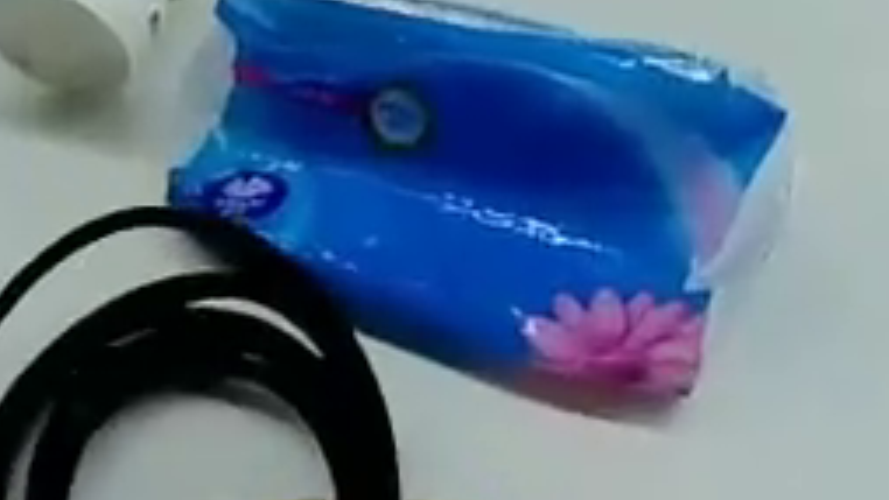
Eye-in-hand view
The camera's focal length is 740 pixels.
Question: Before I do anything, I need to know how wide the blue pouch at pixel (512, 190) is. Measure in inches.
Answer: approx. 2.9 in

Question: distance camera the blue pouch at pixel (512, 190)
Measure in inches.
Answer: approx. 6.2 in

